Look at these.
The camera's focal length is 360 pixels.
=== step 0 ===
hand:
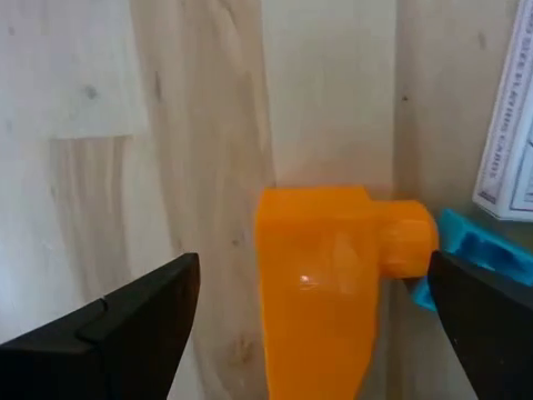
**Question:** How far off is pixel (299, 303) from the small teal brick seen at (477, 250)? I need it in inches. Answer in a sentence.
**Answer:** The actual distance between the small teal brick seen at (477, 250) and pixel (299, 303) is close to 2.5 inches.

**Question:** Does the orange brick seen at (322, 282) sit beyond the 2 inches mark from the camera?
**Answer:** Yes.

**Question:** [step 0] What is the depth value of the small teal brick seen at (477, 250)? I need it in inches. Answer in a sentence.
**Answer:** The camera's distance to the small teal brick seen at (477, 250) comes out to 4.6 inches.

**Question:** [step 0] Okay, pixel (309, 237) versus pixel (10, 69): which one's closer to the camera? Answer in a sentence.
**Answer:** Out of pixel (309, 237) and pixel (10, 69), closest to the camera is pixel (309, 237).

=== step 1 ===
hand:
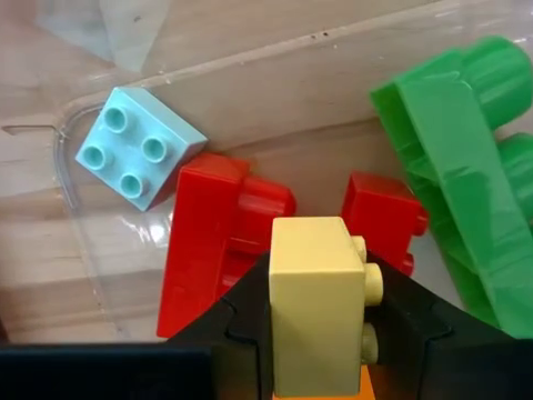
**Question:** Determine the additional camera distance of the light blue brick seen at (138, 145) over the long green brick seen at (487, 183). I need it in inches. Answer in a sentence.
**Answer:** Relative to the long green brick seen at (487, 183), the light blue brick seen at (138, 145) is further back by 1.1 inches.

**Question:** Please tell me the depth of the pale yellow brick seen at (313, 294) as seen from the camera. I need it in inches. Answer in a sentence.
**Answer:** Looking through the camera, the pale yellow brick seen at (313, 294) is about 2.8 inches away.

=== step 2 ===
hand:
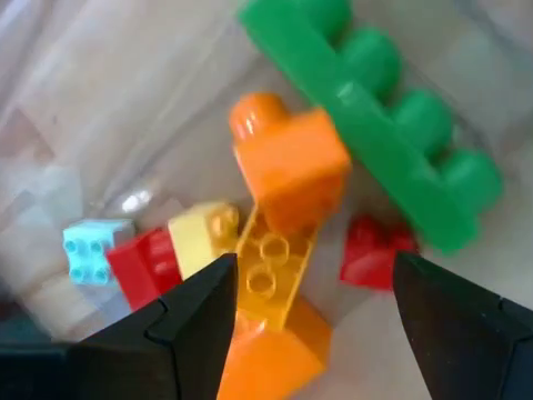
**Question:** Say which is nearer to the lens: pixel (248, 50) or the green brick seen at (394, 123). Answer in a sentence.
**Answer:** Of the green brick seen at (394, 123) and pixel (248, 50), the one nearer the lens is the green brick seen at (394, 123).

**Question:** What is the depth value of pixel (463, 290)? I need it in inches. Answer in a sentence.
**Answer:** Measured from the camera, pixel (463, 290) is 3.0 inches away.

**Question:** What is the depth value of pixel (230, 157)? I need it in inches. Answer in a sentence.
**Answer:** Pixel (230, 157) has a depth from the camera of 7.5 inches.

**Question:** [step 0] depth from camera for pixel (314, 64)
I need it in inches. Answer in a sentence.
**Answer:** Pixel (314, 64) appears at a camera distance of 4.8 inches.

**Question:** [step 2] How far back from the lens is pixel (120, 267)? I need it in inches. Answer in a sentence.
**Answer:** Along the camera's viewing axis, pixel (120, 267) is 7.3 inches out.

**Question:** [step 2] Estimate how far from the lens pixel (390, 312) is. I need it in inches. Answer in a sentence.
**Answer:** The z-distance from the camera to pixel (390, 312) is 7.4 inches.

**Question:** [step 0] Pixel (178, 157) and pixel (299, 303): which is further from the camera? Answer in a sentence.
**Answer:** Of the pair pixel (178, 157) and pixel (299, 303), the one farther out is pixel (178, 157).

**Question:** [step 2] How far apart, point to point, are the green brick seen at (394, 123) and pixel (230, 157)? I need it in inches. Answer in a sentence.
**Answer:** The green brick seen at (394, 123) and pixel (230, 157) are 3.5 inches apart.

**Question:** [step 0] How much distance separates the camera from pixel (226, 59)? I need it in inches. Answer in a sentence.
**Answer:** The camera sees pixel (226, 59) at a depth of 4.8 inches.

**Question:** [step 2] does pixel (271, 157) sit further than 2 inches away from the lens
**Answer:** Yes.

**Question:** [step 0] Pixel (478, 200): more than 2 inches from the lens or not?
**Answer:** Yes.

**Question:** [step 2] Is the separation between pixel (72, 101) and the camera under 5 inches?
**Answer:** No.

